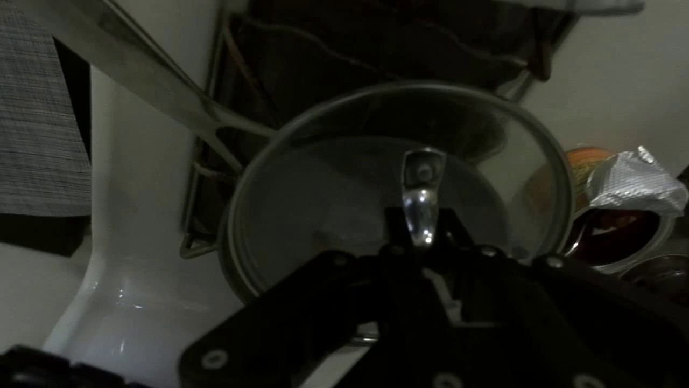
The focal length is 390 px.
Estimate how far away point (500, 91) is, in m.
0.289
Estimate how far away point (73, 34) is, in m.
0.162
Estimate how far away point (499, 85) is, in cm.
28.6
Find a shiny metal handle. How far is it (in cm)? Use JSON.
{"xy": [92, 25], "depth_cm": 16.2}
